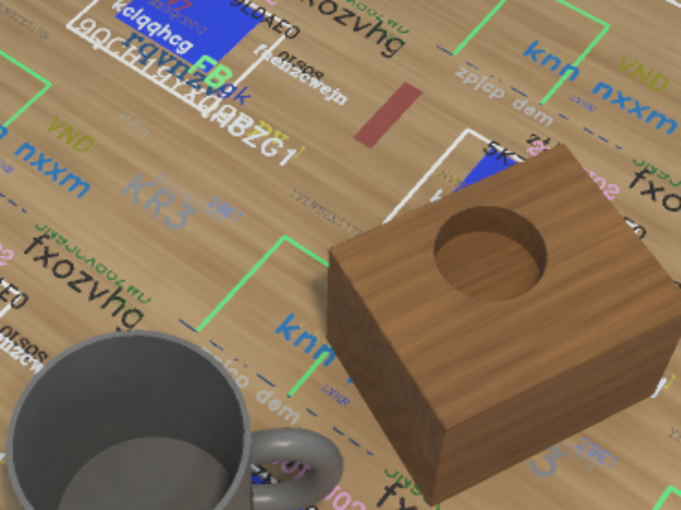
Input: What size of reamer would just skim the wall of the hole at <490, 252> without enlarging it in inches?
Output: Around 1.4in
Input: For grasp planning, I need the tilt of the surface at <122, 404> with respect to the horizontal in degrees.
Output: Around 88 degrees
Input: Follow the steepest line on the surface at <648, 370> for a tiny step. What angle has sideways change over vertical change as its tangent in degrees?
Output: Around 0 degrees
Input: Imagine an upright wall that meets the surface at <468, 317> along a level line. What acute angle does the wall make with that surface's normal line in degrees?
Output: Around 0 degrees
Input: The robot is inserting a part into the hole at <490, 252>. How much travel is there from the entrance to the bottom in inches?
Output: Around 0.6in
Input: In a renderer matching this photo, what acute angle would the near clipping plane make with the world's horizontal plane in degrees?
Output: Around 32 degrees
